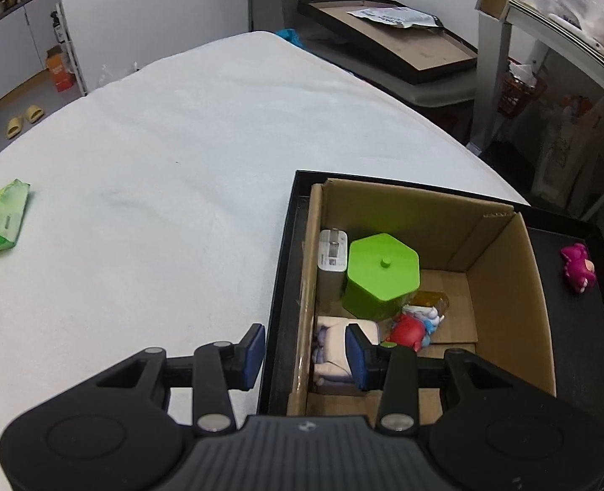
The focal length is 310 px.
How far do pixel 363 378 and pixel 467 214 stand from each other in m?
0.152

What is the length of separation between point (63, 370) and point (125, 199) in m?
0.185

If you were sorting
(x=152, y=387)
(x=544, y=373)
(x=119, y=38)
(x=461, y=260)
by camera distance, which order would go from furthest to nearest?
(x=119, y=38)
(x=461, y=260)
(x=544, y=373)
(x=152, y=387)

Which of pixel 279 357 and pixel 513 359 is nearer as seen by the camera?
pixel 513 359

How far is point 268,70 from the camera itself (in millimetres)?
451

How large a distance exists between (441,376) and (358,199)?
0.437 ft

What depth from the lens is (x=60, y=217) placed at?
28.0 centimetres

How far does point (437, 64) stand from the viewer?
558mm

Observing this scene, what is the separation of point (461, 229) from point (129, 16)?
4.826 ft

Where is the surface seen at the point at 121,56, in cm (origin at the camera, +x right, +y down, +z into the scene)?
(-79.9, -84.3, 102.0)

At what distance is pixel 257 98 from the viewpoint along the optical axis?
1.313ft

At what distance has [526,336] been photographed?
155 millimetres

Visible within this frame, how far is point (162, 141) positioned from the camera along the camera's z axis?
0.348 m

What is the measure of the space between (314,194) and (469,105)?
1.880 feet

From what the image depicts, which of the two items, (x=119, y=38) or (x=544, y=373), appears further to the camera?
(x=119, y=38)

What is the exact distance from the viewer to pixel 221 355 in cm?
9.6

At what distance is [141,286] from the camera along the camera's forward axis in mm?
240

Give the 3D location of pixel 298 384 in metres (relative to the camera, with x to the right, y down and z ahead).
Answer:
(-0.002, 0.061, 0.129)

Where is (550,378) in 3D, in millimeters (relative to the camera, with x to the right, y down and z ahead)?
(143, 75, 124)

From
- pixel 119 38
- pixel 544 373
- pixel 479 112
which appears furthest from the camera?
pixel 119 38

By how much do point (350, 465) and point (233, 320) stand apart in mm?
194

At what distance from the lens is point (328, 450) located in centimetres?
5.0

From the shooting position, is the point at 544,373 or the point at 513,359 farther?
the point at 513,359
